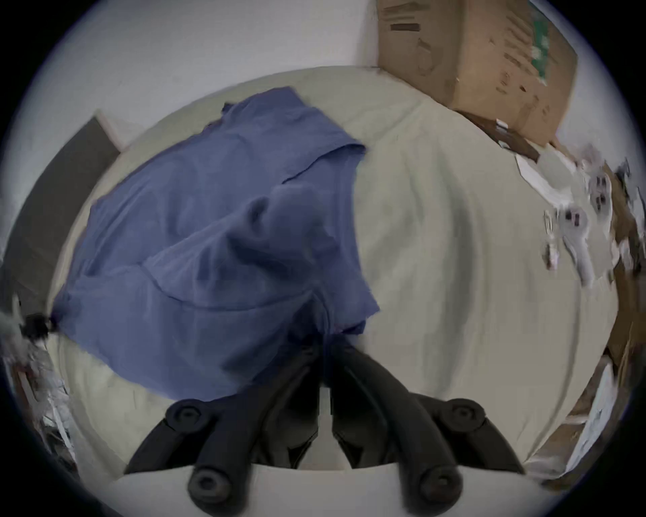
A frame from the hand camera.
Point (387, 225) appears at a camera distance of 0.141 m.
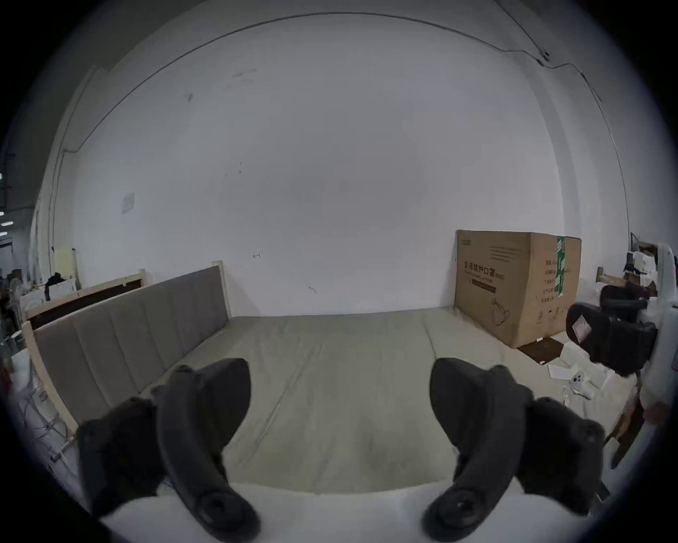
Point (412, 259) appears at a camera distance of 1.157 m.
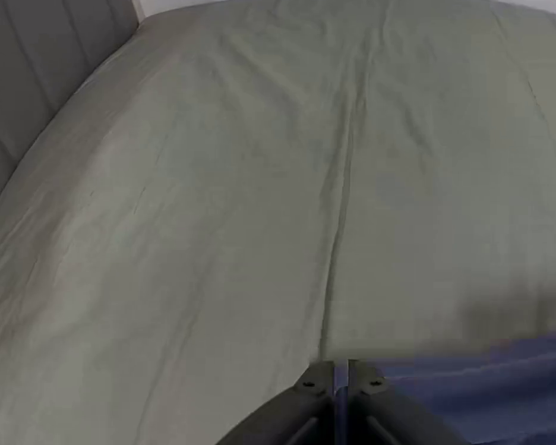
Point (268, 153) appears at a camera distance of 0.377 m.
